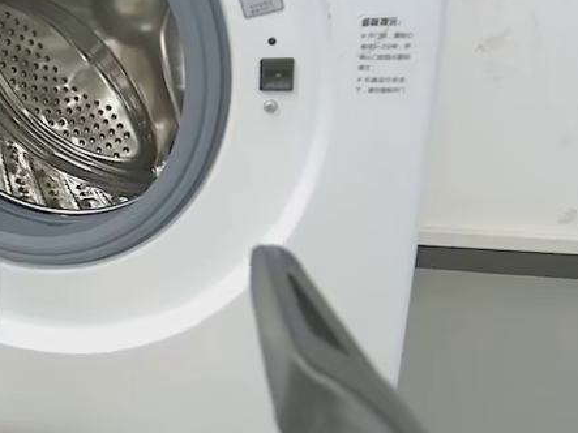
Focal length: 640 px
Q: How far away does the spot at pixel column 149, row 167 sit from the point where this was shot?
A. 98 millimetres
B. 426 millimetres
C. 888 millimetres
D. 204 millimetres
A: C
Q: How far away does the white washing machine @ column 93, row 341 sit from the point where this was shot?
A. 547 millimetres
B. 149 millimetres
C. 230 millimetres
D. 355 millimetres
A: A
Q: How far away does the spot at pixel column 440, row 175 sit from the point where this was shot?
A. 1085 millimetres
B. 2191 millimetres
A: A
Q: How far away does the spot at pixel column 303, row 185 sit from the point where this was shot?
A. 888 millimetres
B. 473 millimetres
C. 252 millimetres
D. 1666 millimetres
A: B
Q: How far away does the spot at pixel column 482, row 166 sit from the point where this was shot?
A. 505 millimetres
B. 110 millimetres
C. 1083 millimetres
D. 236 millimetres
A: C
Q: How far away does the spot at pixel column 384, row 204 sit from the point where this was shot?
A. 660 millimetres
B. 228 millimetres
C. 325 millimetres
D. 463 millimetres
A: D
